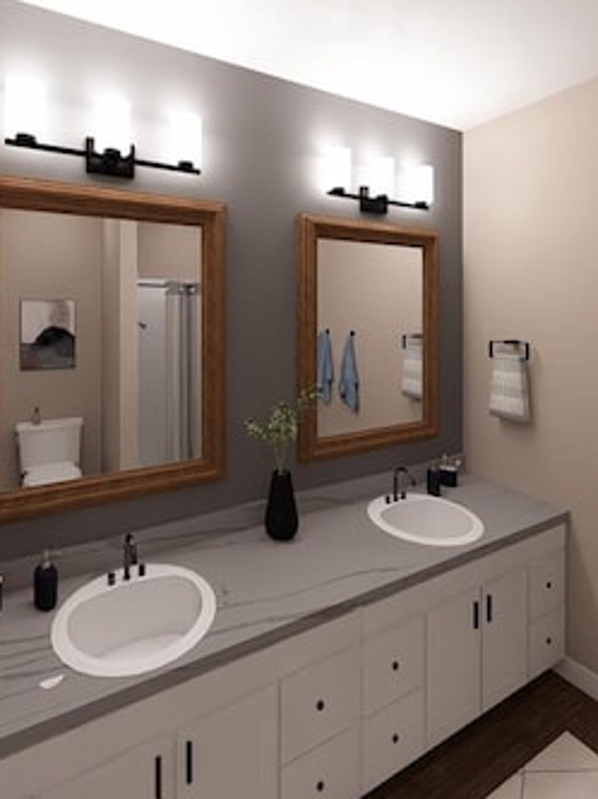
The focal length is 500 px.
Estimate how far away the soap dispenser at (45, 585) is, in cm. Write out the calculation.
Edges: (45, 551), (45, 612)
Real span: about 17.3 cm
Apparent span = 612 - 551 = 61 px
Distance = focal length * real span / apparent span = 500 * 17.3 / 61 = 141.8 cm
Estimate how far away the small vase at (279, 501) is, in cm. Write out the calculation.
Edges: (281, 469), (281, 542)
Real span: about 27.1 cm
Apparent span = 542 - 469 = 73 px
Distance = focal length * real span / apparent span = 500 * 27.1 / 73 = 185.6 cm
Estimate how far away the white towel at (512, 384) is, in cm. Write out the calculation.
Edges: (509, 354), (509, 421)
Real span: about 30.8 cm
Apparent span = 421 - 354 = 67 px
Distance = focal length * real span / apparent span = 500 * 30.8 / 67 = 229.9 cm
